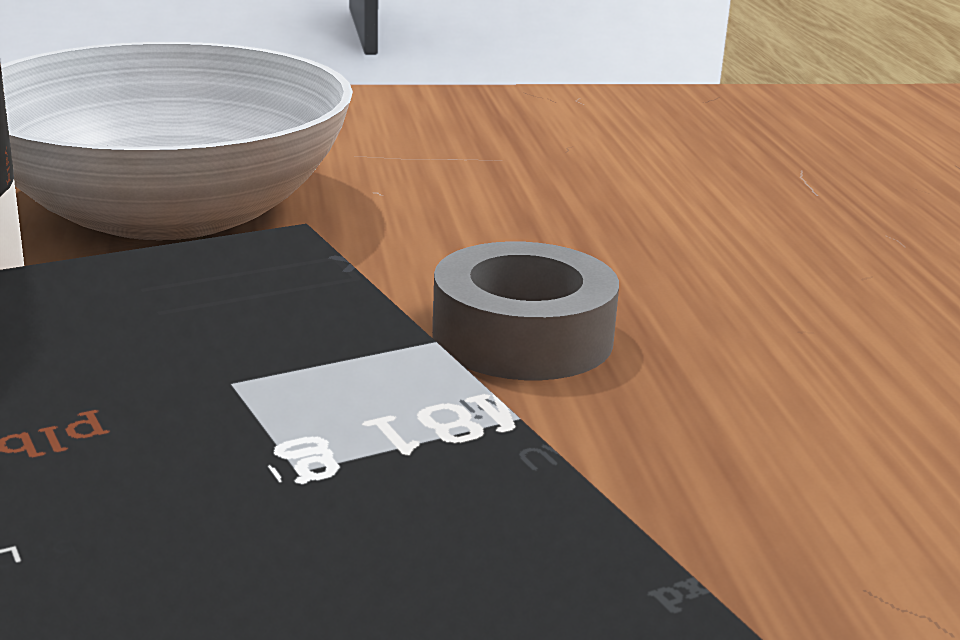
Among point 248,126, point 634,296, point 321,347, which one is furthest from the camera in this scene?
point 248,126

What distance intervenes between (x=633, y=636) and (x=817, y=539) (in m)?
0.10

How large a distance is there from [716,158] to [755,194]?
0.04m

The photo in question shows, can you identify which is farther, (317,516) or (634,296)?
(634,296)

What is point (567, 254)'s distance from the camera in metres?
0.38

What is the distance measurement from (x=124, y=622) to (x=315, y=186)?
29.1 cm

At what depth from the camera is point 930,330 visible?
1.285ft

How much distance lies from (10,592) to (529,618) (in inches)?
3.32

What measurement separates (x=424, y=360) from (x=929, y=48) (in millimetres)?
970

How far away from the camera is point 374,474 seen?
24.7cm

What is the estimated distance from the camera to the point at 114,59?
482 millimetres

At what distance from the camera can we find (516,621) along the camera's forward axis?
210mm

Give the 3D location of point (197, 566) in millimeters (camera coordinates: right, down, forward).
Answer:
(-48, 42, 219)

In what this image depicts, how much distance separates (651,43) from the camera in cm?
339.2

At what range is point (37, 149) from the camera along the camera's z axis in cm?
38.2

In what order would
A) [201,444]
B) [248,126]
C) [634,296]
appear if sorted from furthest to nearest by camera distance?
1. [248,126]
2. [634,296]
3. [201,444]

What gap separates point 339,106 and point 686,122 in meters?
0.20

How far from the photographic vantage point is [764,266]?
431 mm

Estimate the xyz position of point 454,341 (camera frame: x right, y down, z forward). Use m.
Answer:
(-0.007, 0.006, 0.357)

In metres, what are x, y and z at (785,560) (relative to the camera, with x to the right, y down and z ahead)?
(0.067, 0.052, 0.283)

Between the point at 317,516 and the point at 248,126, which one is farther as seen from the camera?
the point at 248,126

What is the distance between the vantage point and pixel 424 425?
0.867 ft

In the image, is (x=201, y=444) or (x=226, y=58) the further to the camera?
(x=226, y=58)
